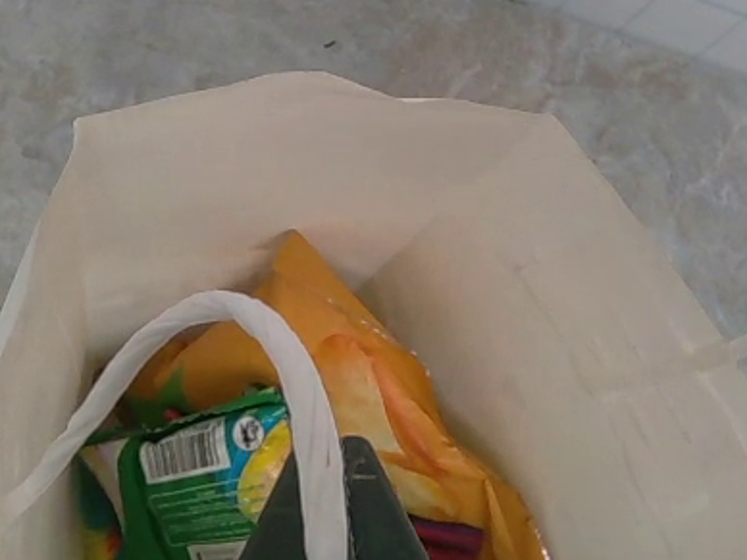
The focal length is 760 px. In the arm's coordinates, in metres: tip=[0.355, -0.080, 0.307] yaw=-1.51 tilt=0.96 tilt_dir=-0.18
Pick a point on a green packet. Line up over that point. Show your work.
Green packet: pixel (170, 512)
Spot straight below the gripper: (147, 539)
Gap right in the picture ≈ 0.007 m
Gap up in the picture ≈ 0.009 m
Picture right, in the arm's axes = (cos(yaw), sin(yaw)) = (cos(-1.51), sin(-1.51)) = (0.061, -0.998)
Picture up, in the arm's axes = (-sin(yaw), cos(yaw)) = (0.998, 0.061)
Move = gap right × picture right + gap up × picture up = 0.007 × (0.061, -0.998) + 0.009 × (0.998, 0.061) = (0.009, -0.006) m
New position = tip + move = (0.355, -0.080) + (0.009, -0.006) = (0.364, -0.086) m
Length of the move = √(0.009² + (-0.006)²) = 0.011 m
Lined up before the move (within 0.02 m)? 0.011 < 0.02, so yes
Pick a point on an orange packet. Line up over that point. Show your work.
Orange packet: pixel (382, 416)
Spot straight below the gripper: (147, 539)
Gap right in the picture ≈ 0.064 m
Gap up in the picture ≈ 0.035 m
Picture right, in the arm's axes = (cos(yaw), sin(yaw)) = (cos(-1.51), sin(-1.51)) = (0.061, -0.998)
Picture up, in the arm's axes = (-sin(yaw), cos(yaw)) = (0.998, 0.061)
Move = gap right × picture right + gap up × picture up = 0.064 × (0.061, -0.998) + 0.035 × (0.998, 0.061) = (0.039, -0.062) m
New position = tip + move = (0.355, -0.080) + (0.039, -0.062) = (0.394, -0.142) m
Length of the move = √(0.039² + (-0.062)²) = 0.073 m
Lined up before the move (within 0.02 m)? 0.073 ≥ 0.02, so no
